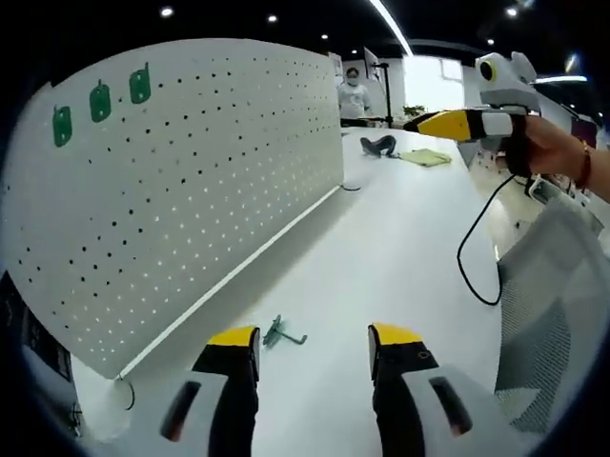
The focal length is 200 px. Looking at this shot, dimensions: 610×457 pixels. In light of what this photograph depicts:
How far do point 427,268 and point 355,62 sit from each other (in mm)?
6104

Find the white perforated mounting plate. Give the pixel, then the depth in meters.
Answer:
[191,190], 0.221 meters

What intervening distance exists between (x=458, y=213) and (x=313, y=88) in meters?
0.440

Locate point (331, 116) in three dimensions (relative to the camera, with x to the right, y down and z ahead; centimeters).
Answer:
(5.1, -28.4, 43.2)

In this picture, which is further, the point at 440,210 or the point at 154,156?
the point at 440,210

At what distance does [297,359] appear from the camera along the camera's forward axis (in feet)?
0.642

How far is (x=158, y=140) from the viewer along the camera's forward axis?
0.162m

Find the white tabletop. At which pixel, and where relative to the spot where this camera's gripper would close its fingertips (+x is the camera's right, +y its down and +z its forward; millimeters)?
(400, 257), offset (151, -10, 183)

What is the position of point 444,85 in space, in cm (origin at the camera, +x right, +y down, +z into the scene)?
(334.9, -368.6, 313.0)

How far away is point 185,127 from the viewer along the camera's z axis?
18.5 centimetres

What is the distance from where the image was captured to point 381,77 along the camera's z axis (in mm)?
1643

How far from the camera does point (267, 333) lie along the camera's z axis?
0.209 m

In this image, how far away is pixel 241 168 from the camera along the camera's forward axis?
0.279 m

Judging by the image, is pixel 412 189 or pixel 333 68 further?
pixel 412 189

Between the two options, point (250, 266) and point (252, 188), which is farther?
point (250, 266)

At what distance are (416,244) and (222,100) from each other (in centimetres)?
38.8

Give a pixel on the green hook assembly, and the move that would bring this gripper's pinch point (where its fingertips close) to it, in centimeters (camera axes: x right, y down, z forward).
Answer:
(282, 333), offset (-3.1, 7.2, 9.7)

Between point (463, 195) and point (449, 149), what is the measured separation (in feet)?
2.324

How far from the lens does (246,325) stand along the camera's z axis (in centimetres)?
23.9

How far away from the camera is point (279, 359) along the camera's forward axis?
0.647 ft
